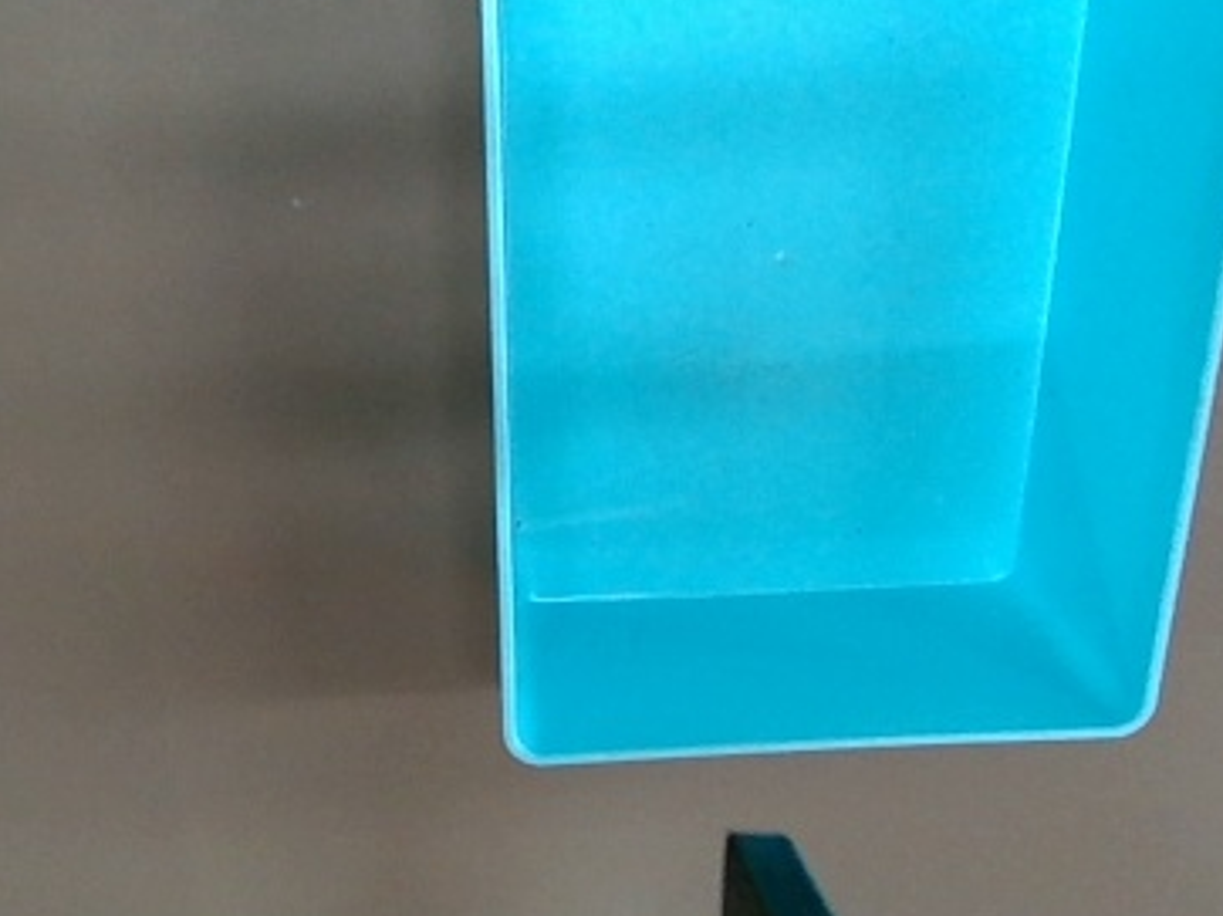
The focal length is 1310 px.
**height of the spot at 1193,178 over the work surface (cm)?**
approx. 7.8 cm

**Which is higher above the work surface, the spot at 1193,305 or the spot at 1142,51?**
the spot at 1193,305

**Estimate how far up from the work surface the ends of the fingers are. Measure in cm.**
approx. 36.9 cm

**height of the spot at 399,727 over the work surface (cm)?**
approx. 0.0 cm

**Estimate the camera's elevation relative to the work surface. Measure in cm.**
approx. 50.1 cm

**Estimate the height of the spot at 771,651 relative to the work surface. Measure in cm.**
approx. 4.4 cm

